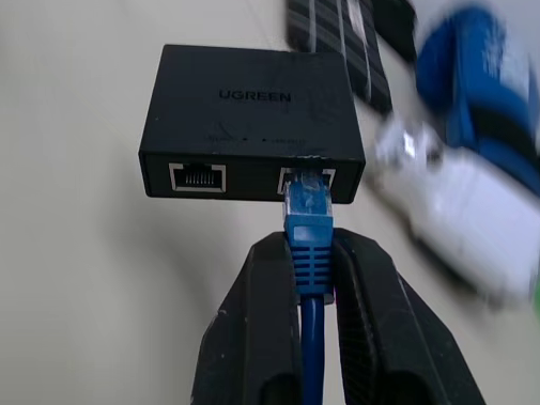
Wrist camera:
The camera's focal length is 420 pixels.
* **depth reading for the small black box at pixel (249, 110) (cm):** 11
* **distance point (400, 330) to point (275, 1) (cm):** 39
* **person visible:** No
